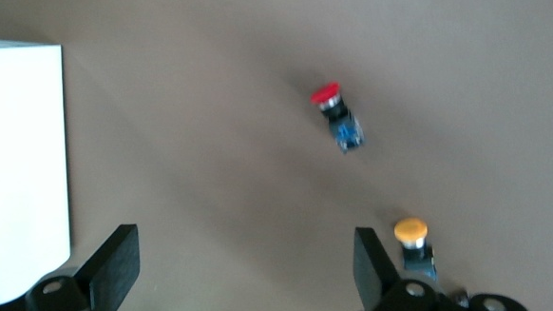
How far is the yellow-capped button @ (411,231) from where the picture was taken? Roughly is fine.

Around 45cm.

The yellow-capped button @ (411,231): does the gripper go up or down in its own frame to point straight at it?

Down.

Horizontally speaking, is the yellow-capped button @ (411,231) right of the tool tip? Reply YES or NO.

YES

